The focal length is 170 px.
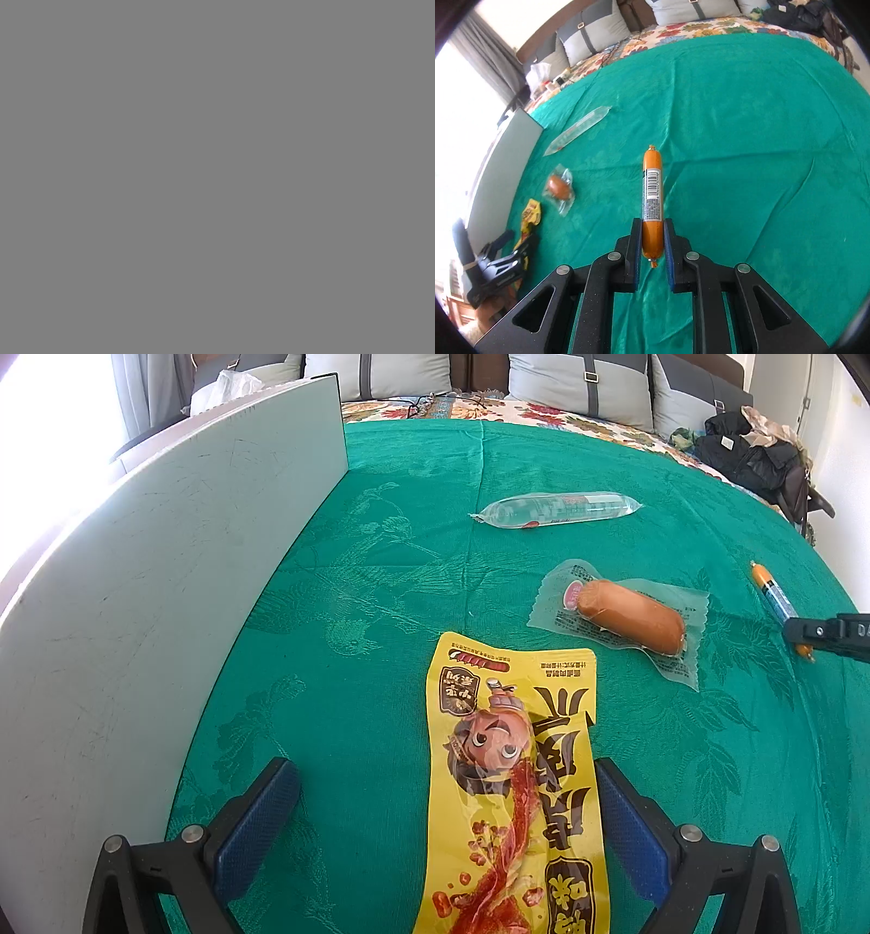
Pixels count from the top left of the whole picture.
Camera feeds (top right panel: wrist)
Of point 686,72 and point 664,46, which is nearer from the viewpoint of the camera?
point 686,72

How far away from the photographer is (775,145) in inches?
4.91

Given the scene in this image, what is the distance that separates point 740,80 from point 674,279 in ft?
0.797

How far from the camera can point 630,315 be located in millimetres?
110

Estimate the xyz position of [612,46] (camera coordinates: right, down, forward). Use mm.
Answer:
(-255, -888, 824)

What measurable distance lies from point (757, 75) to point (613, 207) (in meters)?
0.264

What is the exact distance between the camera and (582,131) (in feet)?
0.843

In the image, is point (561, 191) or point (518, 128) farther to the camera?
point (518, 128)

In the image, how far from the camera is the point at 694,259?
0.236 ft

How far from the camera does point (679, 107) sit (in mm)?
195

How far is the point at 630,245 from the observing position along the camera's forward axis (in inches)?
3.32

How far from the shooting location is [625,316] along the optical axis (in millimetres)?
110

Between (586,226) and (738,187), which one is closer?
(738,187)

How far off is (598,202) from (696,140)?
123 mm

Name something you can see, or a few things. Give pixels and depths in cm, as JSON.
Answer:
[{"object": "orange sausage stick", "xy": [652, 201], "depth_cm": 11.6}]

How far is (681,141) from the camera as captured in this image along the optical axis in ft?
0.560

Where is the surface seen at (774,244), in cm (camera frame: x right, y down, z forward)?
(9.3, 4.8, 9.4)
